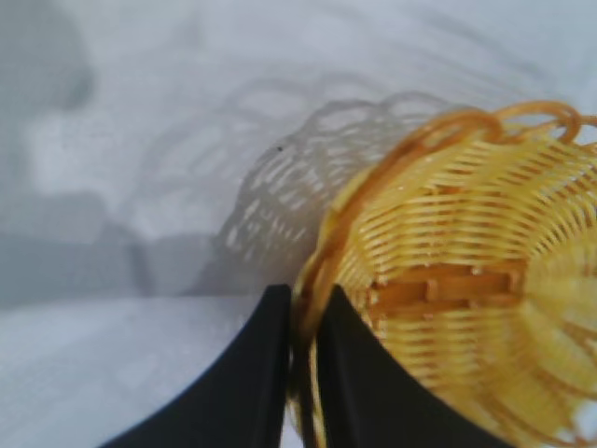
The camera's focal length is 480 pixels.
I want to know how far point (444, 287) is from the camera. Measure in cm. 17.6 cm
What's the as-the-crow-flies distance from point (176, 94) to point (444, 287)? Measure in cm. 11.3 cm
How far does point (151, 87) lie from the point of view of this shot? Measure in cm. 13.8 cm
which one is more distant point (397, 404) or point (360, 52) point (360, 52)
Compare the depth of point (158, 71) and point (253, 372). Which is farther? point (158, 71)
